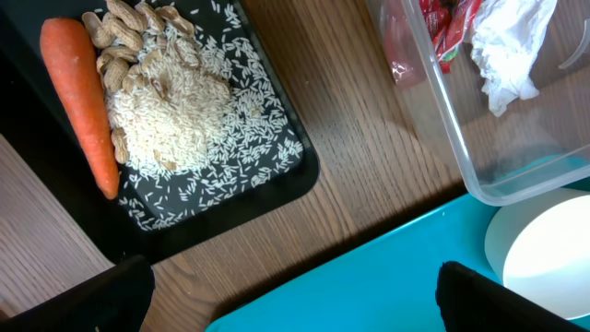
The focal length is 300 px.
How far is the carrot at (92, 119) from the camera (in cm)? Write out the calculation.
Actual span ~ 12.4 cm
Edge pixels: (55, 18), (117, 185)
Apparent span = sqrt((117 - 55)**2 + (185 - 18)**2) = 178 px
Distance = focal length * actual span / apparent span = 300 * 12.4 / 178 = 20.9 cm
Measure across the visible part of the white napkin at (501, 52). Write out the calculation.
Actual span ~ 4.7 cm
Edge pixels: (474, 47), (535, 59)
Apparent span = sqrt((535 - 474)**2 + (59 - 47)**2) = 62 px
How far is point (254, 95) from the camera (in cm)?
23.7
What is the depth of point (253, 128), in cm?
24.5
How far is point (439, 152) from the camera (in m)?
0.262
